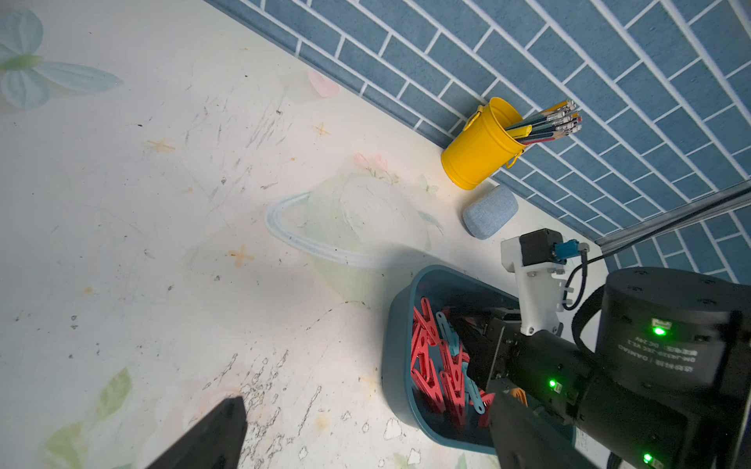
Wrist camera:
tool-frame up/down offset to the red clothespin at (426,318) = down: 14.1 cm
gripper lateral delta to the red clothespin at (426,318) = right: 7.6 cm
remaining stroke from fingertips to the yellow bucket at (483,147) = 39.4 cm
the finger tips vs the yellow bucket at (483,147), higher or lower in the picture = lower
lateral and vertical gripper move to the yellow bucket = right: 19.1 cm, up: 3.3 cm
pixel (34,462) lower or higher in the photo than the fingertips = lower
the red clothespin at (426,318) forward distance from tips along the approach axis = 20.4 cm
